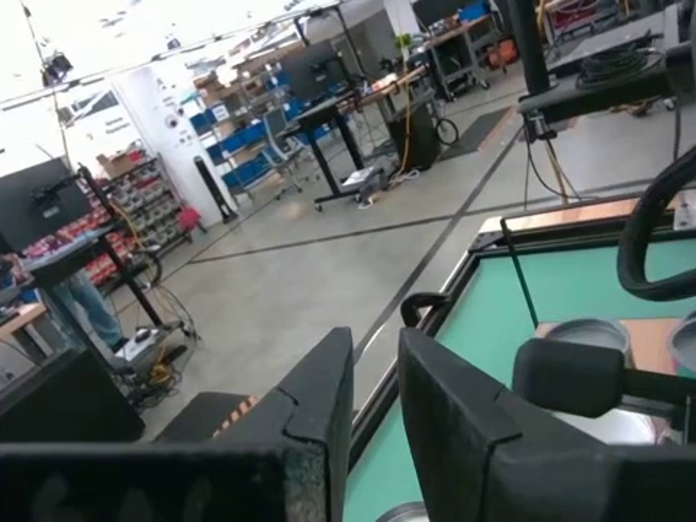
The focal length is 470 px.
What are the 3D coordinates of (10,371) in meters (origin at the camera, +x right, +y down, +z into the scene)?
(-1.940, 0.638, 2.607)

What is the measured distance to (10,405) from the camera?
210.5 centimetres

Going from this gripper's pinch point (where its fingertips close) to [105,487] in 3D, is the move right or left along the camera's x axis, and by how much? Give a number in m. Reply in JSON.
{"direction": "left", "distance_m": 0.025}

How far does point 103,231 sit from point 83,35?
307.4cm

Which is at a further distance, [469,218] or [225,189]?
[225,189]

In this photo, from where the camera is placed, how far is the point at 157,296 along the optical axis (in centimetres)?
357.9

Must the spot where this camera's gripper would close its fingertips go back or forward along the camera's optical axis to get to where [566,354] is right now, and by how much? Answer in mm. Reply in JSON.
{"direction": "forward", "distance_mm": 74}

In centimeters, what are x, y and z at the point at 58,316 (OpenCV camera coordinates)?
(-165.9, 32.0, 261.7)

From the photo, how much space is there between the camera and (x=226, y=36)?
5398mm

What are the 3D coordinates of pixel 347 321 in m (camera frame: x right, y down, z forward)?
(-0.007, 0.349, 2.724)

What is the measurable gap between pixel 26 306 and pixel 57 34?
3391 millimetres

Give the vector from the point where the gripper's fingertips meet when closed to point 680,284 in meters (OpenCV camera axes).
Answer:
(0.115, -0.011, 0.064)

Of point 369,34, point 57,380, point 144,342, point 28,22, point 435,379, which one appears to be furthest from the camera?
point 369,34

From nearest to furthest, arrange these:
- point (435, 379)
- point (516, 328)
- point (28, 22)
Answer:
1. point (435, 379)
2. point (516, 328)
3. point (28, 22)

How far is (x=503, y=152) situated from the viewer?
4080mm

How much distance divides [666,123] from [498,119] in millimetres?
2028

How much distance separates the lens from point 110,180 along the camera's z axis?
5.222m

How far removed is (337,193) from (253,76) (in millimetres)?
1986

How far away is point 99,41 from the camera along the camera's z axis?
15.917ft

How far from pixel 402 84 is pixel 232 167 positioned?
90.34 inches

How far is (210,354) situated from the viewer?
3.119 meters

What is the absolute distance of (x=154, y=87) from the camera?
17.832ft

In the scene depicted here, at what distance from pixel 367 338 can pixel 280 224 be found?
2935 millimetres

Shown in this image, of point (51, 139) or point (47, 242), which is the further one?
point (51, 139)

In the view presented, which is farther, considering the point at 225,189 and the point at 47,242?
the point at 225,189

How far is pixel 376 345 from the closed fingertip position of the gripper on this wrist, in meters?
2.327

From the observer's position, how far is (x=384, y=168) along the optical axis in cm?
479.4
